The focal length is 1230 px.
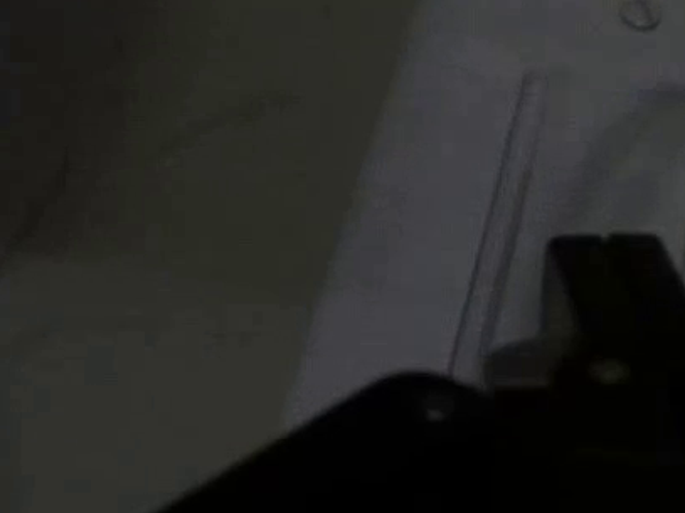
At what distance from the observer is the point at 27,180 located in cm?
21.8

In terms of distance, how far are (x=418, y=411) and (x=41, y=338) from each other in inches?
3.98

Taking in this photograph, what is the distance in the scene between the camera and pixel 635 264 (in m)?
0.16

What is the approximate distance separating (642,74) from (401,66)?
0.04 meters

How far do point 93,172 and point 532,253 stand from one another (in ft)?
0.26

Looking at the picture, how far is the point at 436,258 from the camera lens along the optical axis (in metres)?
0.20

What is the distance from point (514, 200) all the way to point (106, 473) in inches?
3.10

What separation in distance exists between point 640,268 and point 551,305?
1.2 cm

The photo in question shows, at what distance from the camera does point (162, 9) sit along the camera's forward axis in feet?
0.77

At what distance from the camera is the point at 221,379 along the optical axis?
19.6 cm

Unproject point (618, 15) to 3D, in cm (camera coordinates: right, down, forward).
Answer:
(5.1, -4.5, 22.5)

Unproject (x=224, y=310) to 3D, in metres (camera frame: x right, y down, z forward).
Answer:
(-0.019, 0.009, 0.202)

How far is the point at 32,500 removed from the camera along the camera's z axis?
0.622ft

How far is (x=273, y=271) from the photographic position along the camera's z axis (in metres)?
0.20

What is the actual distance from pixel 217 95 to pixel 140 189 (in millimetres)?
23

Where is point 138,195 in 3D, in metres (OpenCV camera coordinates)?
(-0.035, -0.011, 0.214)

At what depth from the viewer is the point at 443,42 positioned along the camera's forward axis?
0.23m

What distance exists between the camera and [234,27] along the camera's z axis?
0.23 meters
